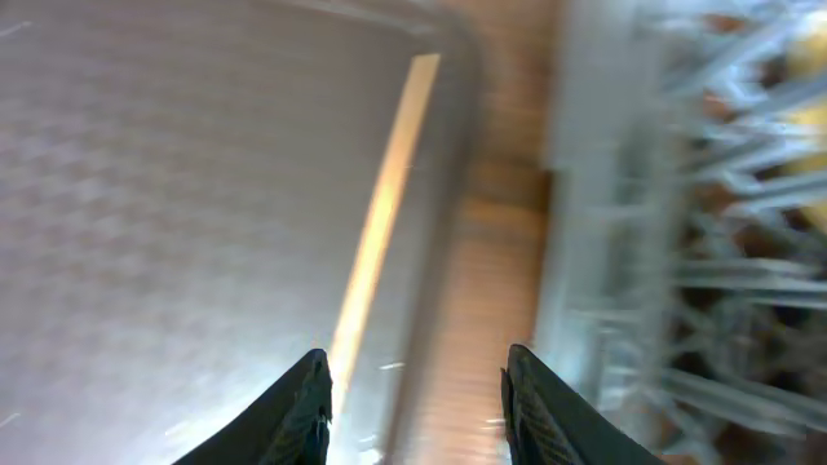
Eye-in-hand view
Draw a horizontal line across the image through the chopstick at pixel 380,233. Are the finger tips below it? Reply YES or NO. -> YES
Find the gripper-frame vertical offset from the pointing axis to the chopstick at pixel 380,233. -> down 0.027 m
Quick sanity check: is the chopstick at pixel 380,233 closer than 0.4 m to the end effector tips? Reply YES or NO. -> YES
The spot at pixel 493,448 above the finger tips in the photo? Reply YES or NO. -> NO
